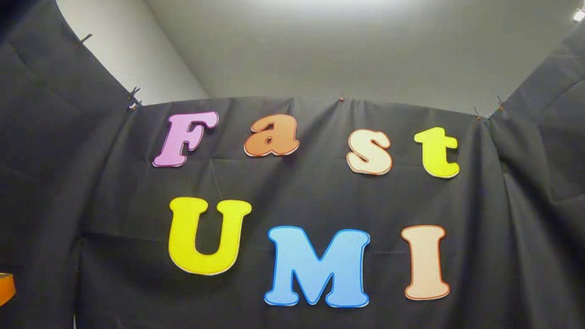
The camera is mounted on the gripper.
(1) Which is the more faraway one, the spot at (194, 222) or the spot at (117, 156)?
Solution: spot at (117, 156)
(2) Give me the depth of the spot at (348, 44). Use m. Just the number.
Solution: 2.243
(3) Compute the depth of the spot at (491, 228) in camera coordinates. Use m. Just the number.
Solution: 0.795
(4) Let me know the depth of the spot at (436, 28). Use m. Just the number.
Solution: 1.789
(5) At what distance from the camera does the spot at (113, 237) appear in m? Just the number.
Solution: 0.957
